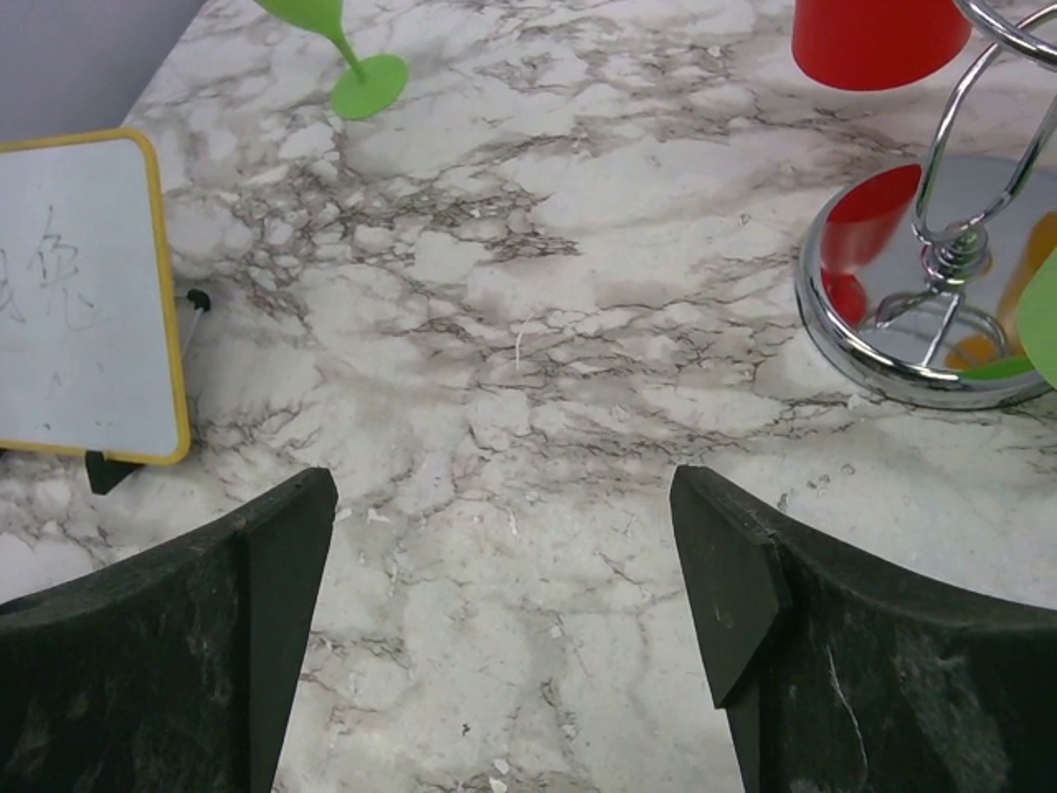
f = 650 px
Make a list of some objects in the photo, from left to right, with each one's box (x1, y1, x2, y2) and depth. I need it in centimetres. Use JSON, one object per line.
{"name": "small whiteboard", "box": [0, 131, 190, 464], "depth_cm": 43.1}
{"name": "black display stand", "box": [84, 289, 211, 496], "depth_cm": 43.5}
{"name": "red cup", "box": [793, 0, 971, 91], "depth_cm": 30.2}
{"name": "metal cup rack", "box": [796, 0, 1057, 410], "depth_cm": 32.7}

